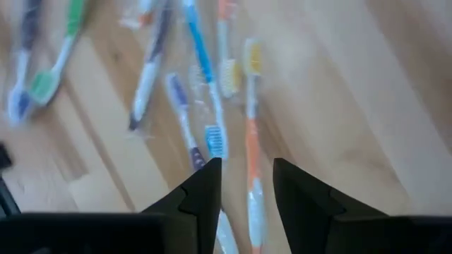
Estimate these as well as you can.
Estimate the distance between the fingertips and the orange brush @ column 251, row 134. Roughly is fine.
3 in

